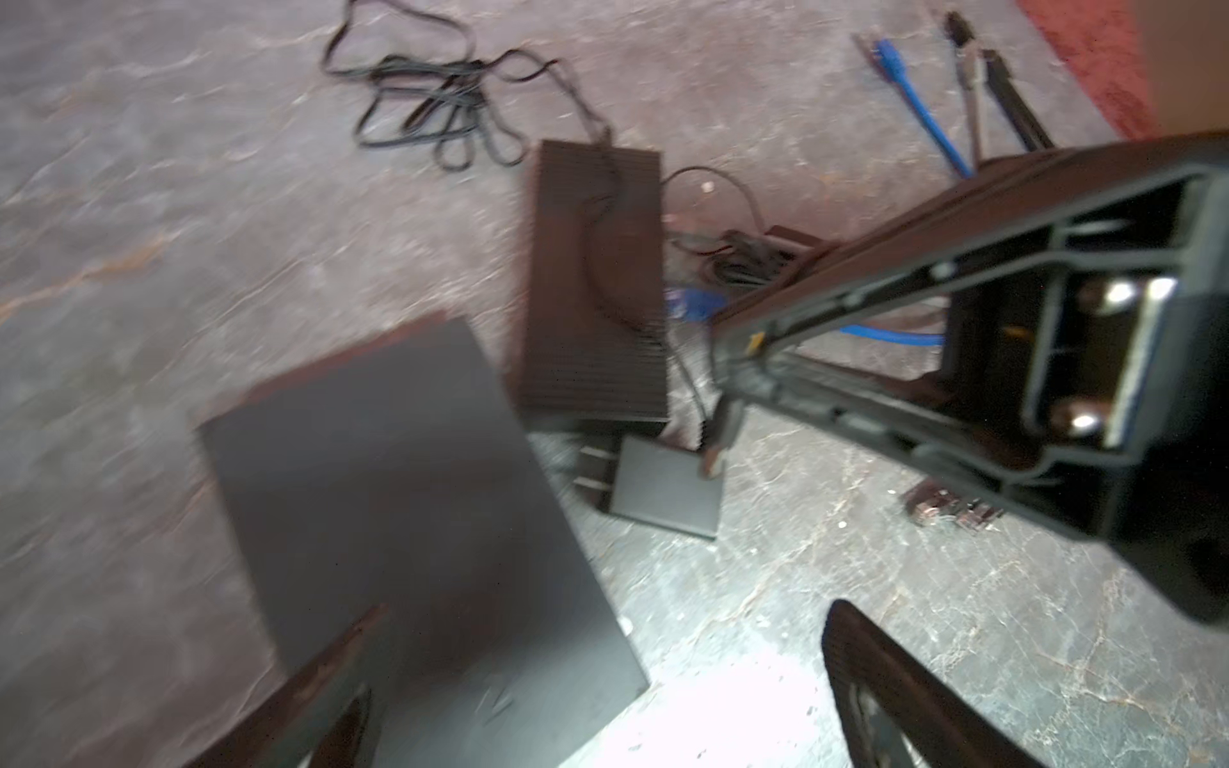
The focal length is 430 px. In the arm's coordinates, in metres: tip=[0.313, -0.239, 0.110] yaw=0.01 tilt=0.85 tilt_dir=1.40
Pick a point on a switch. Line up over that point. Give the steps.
Switch: at (411, 506)
Spot straight below the gripper: (563, 599)
Gap right in the image ≈ -0.059 m
Gap up in the image ≈ 0.031 m
Image right, in the arm's axes = (cos(yaw), sin(yaw)) = (cos(0.01), sin(0.01)) = (1.000, 0.010)
Image up, in the arm's axes = (-sin(yaw), cos(yaw)) = (-0.010, 1.000)
Move = gap right * image right + gap up * image up = -0.059 * (1.000, 0.010) + 0.031 * (-0.010, 1.000) = (-0.059, 0.030) m
Target = tip + move = (0.313, -0.239) + (-0.059, 0.030) = (0.254, -0.209) m
Length of the move = sqrt((-0.059)^2 + 0.030^2) = 0.066 m
Lined up before moving (within 0.02 m)? 0.066 >= 0.02, so no
